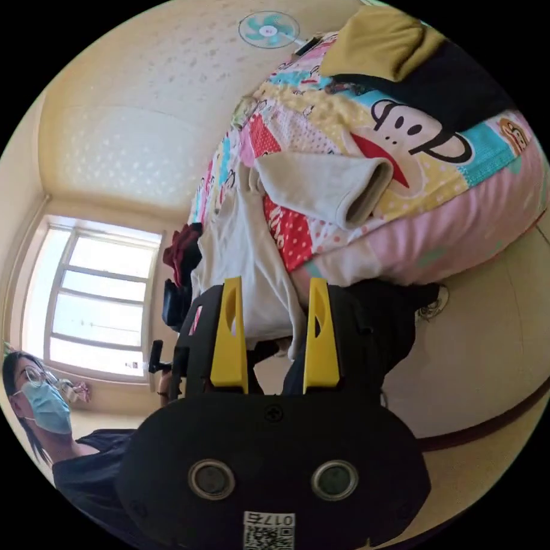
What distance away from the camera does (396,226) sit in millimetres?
158

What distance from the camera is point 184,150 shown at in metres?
1.169

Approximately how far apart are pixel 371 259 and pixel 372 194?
0.082 meters

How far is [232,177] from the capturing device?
2.265 ft

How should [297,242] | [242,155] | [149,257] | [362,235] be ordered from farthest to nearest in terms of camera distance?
[149,257]
[242,155]
[297,242]
[362,235]

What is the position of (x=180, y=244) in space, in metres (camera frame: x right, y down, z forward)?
(-0.487, -0.163, 0.786)

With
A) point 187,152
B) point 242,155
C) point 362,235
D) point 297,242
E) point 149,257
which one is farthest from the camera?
point 149,257

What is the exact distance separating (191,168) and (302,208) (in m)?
1.678

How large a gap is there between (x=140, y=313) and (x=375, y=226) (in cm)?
208.8

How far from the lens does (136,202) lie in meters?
1.489

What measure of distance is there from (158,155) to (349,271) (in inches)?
73.46

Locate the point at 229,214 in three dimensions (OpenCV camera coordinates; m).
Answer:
(-0.159, -0.210, 0.556)

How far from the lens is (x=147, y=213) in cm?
165.8

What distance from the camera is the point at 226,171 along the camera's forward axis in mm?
782

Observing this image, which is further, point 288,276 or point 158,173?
point 158,173

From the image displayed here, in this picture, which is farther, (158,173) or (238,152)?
(158,173)

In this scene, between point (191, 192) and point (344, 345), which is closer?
point (344, 345)

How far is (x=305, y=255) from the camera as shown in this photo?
24.8cm

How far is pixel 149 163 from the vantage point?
116.1 cm

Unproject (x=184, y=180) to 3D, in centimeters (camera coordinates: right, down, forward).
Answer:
(-93.8, -99.0, 145.8)

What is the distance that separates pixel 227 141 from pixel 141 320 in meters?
1.878

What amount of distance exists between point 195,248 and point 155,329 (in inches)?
48.24

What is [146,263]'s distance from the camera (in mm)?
1693
